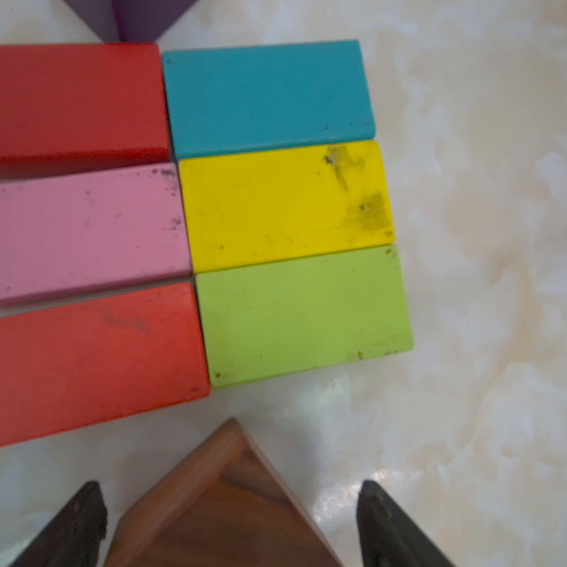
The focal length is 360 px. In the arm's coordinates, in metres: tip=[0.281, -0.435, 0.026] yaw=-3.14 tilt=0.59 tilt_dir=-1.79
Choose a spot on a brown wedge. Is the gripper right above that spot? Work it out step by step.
Brown wedge: at (225, 536)
Where the gripper would land: (233, 503)
Error right in the image ≈ -0.004 m
Error up in the image ≈ -0.001 m
Image right, in the arm's axes = (cos(yaw), sin(yaw)) = (cos(-3.14), sin(-3.14)) = (-1.000, -0.002)
Image up, in the arm's axes = (-sin(yaw), cos(yaw)) = (0.002, -1.000)
Move = error right * image right + error up * image up = -0.004 * (-1.000, -0.002) + (-0.001) * (0.002, -1.000) = (0.004, 0.001) m
Target = tip + move = (0.281, -0.435) + (0.004, 0.001) = (0.285, -0.434) m
Length of the move = sqrt(0.004^2 + 0.001^2) = 0.004 m
Lined up (within 0.02 m)? 0.004 < 0.02, so yes
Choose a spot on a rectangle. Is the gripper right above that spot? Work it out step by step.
Rectangle: at (169, 230)
Where the gripper would land: (233, 503)
Error right in the image ≈ -0.017 m
Error up in the image ≈ 0.067 m
Image right, in the arm's axes = (cos(yaw), sin(yaw)) = (cos(-3.14), sin(-3.14)) = (-1.000, -0.002)
Image up, in the arm's axes = (-sin(yaw), cos(yaw)) = (0.002, -1.000)
Move = error right * image right + error up * image up = -0.017 * (-1.000, -0.002) + 0.067 * (0.002, -1.000) = (0.017, -0.067) m
Target = tip + move = (0.281, -0.435) + (0.017, -0.067) = (0.298, -0.502) m
Length of the move = sqrt(0.017^2 + (-0.067)^2) = 0.069 m
Lined up (within 0.02 m)? 0.069 >= 0.02, so no
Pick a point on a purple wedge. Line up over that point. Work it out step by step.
Purple wedge: at (123, 7)
Where the gripper would land: (233, 503)
Error right in the image ≈ -0.030 m
Error up in the image ≈ 0.121 m
Image right, in the arm's axes = (cos(yaw), sin(yaw)) = (cos(-3.14), sin(-3.14)) = (-1.000, -0.002)
Image up, in the arm's axes = (-sin(yaw), cos(yaw)) = (0.002, -1.000)
Move = error right * image right + error up * image up = -0.030 * (-1.000, -0.002) + 0.121 * (0.002, -1.000) = (0.030, -0.121) m
Target = tip + move = (0.281, -0.435) + (0.030, -0.121) = (0.311, -0.556) m
Length of the move = sqrt(0.030^2 + (-0.121)^2) = 0.125 m
Lined up to begin with (within 0.02 m)? 0.125 >= 0.02, so no
